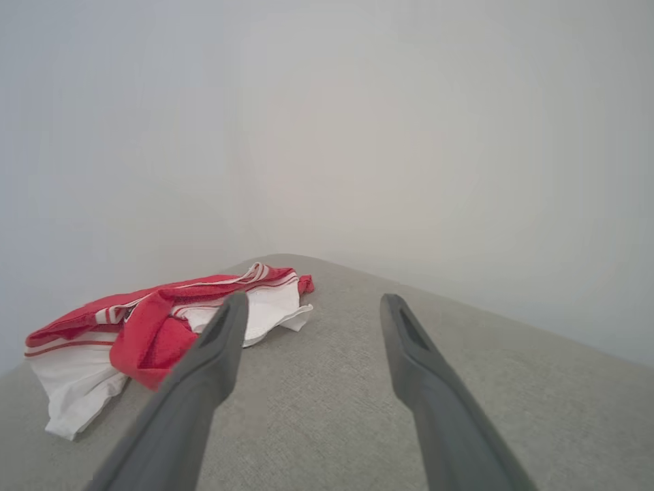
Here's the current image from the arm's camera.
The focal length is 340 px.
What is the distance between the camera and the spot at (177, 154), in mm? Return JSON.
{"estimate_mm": 868}
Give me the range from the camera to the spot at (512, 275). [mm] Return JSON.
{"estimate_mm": 449}
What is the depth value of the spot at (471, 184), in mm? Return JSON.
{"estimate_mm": 448}
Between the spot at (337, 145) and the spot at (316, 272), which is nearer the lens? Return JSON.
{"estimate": "spot at (316, 272)"}
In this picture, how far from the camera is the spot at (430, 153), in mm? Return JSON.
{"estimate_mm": 470}
